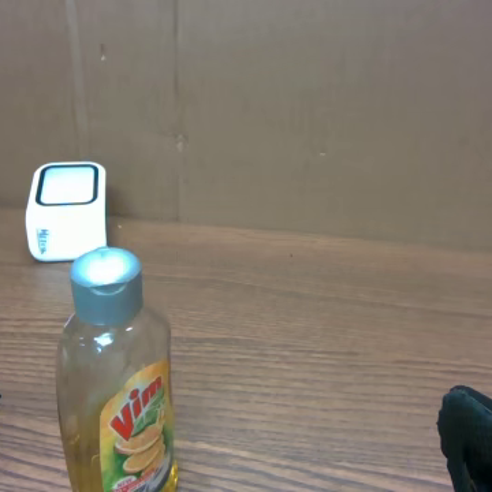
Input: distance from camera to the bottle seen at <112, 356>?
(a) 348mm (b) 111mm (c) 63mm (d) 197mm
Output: (d) 197mm
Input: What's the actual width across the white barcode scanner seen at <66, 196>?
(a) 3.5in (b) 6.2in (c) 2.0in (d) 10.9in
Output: (a) 3.5in
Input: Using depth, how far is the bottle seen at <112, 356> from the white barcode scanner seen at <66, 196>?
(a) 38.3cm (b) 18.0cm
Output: (a) 38.3cm
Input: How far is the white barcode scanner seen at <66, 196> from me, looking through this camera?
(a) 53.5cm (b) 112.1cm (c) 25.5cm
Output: (a) 53.5cm
